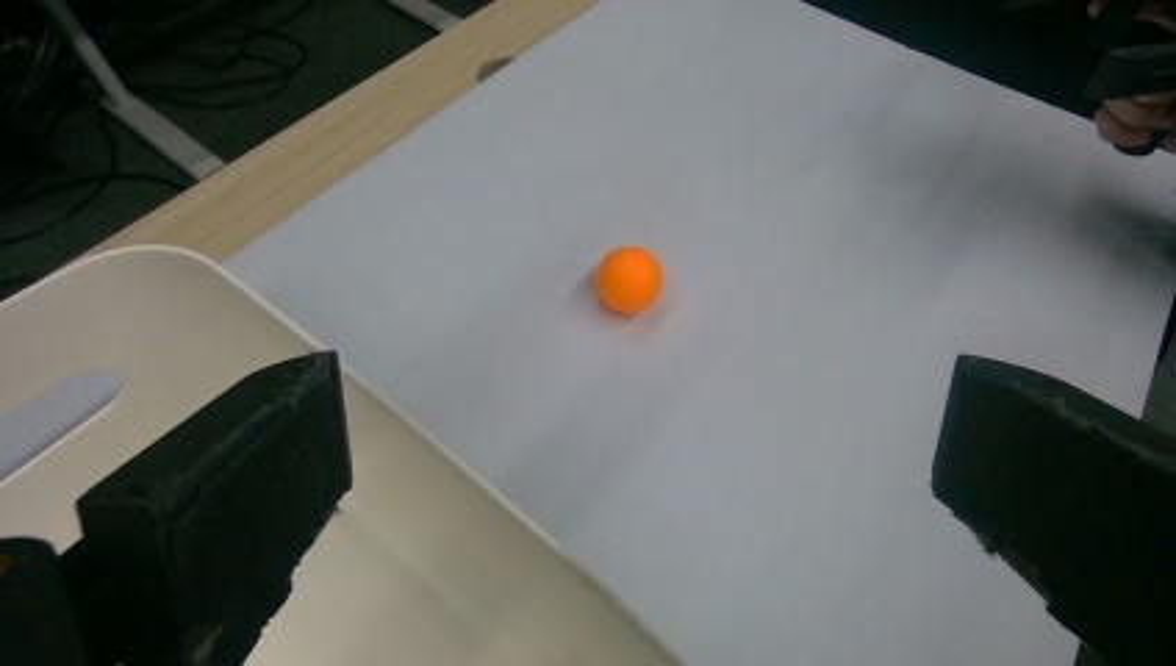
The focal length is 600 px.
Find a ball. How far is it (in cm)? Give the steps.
Location: (630, 278)
Endpoints: (603, 307), (654, 256)
Size in pixels = √((654 − 603)² + (307 − 256)²) = 72 px
Real size ≈ 4.2 cm
Depth = focal length × real size / size in pixels = 600 × 4.2 / 72 = 35.0 cm
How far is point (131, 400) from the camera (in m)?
0.240
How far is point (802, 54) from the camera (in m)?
0.539
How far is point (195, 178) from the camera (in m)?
1.299
